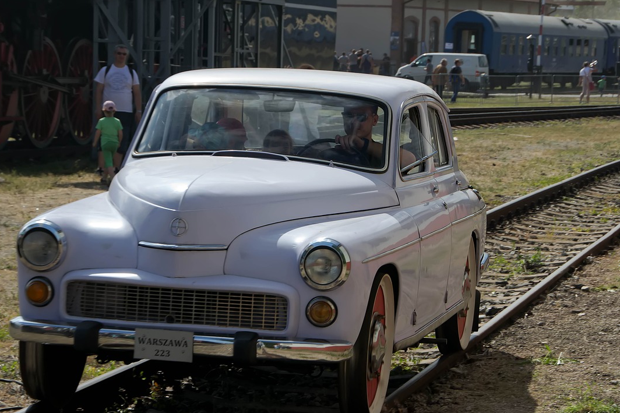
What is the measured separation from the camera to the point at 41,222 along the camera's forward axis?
4773 millimetres

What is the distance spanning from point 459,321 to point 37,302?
2825mm

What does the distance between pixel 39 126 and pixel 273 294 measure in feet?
44.8

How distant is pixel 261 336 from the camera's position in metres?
4.45

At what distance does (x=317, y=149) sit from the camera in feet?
18.0

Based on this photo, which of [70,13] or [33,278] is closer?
[33,278]

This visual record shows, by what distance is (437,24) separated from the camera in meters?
61.5

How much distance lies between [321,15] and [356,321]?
23160mm

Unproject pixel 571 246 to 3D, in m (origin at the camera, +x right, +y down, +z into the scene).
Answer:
(2.70, 0.41, 10.70)

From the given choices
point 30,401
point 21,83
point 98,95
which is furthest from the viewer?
point 21,83

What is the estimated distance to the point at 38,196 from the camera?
12.8 meters

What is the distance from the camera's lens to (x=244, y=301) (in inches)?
177

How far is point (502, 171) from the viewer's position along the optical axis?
17827 millimetres

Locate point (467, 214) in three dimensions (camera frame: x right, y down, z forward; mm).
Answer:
(976, 47, 6439)

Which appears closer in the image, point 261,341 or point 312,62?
point 261,341

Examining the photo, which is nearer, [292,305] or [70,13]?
[292,305]

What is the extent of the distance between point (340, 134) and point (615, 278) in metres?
4.51

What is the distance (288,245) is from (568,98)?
4050cm

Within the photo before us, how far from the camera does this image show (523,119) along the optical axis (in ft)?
97.8

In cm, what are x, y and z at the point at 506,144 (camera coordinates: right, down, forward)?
(431, -137, 2282)

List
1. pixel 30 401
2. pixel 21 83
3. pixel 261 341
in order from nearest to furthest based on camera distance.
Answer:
1. pixel 261 341
2. pixel 30 401
3. pixel 21 83

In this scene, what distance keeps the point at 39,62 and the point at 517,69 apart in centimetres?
3708

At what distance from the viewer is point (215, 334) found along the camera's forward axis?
4473 mm
